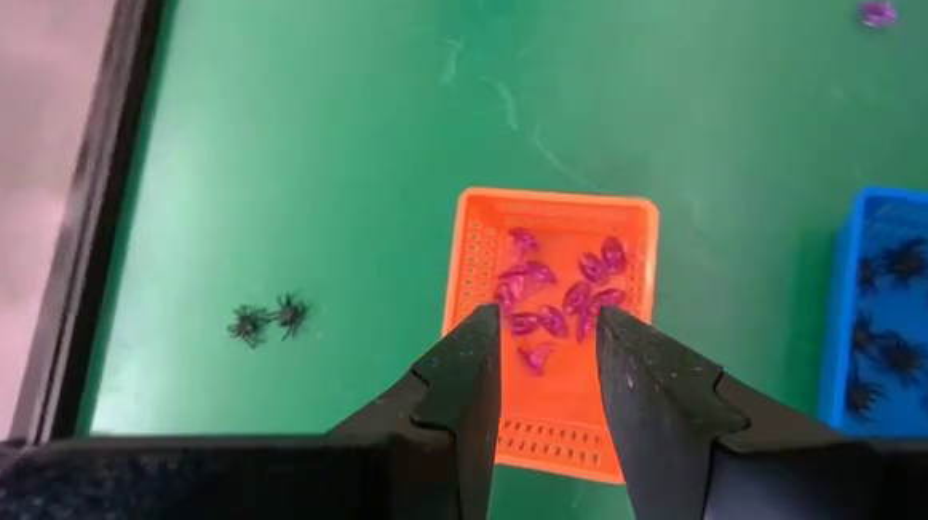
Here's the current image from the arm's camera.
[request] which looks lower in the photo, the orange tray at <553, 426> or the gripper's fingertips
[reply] the orange tray at <553, 426>
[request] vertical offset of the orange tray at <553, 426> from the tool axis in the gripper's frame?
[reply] down 0.166 meters
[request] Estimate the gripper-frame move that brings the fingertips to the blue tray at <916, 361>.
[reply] right 0.226 meters; down 0.111 meters; forward 0.156 meters
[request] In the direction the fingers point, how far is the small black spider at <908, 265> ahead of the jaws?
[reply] 0.180 meters
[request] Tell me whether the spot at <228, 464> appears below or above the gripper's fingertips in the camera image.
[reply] below
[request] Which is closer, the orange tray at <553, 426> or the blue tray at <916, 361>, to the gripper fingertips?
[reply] the orange tray
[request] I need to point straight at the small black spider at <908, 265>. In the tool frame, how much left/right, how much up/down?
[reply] right 0.226 meters; down 0.062 meters
